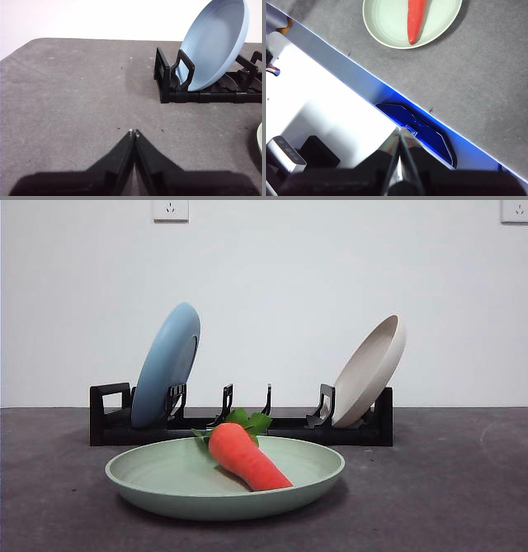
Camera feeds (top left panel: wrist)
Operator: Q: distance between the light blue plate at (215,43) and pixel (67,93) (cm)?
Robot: Roughly 31.7 cm in a straight line.
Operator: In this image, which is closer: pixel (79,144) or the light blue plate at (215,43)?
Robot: Pixel (79,144) is closer.
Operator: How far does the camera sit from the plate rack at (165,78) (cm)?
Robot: Close to 35.0 cm.
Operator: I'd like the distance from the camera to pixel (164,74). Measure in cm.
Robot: I'd estimate 34.8 cm.
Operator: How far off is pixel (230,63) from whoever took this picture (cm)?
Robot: Close to 29.1 cm.
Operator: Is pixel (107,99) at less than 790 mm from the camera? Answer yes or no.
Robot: Yes.
